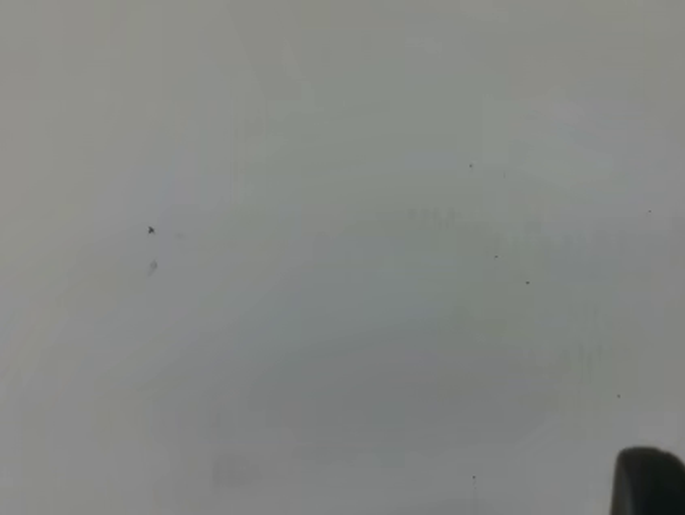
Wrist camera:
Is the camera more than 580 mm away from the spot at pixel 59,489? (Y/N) N.
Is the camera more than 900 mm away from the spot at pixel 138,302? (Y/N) N.
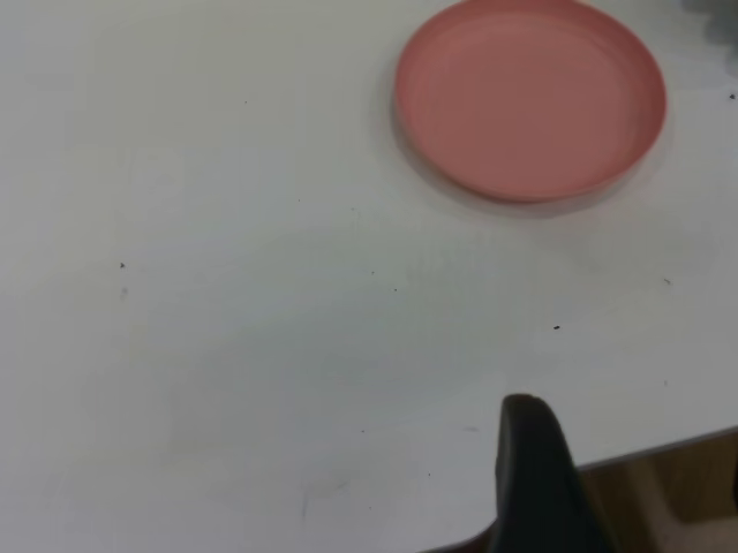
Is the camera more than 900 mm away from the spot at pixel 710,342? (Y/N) N.
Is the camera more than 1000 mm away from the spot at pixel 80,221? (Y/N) N.
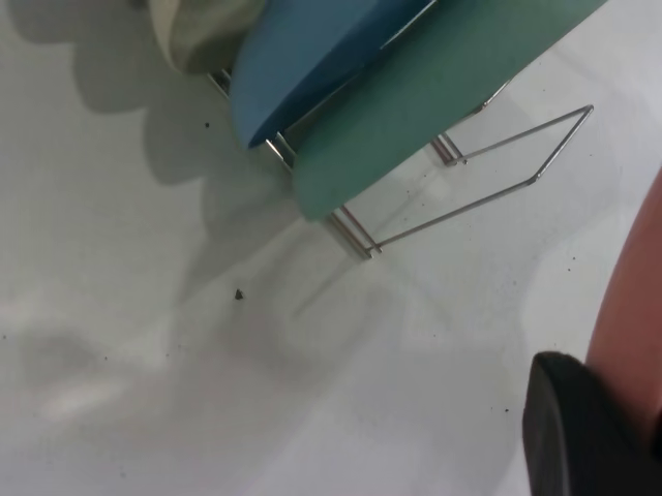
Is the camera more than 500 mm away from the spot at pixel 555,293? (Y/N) N.
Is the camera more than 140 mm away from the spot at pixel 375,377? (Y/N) Y.
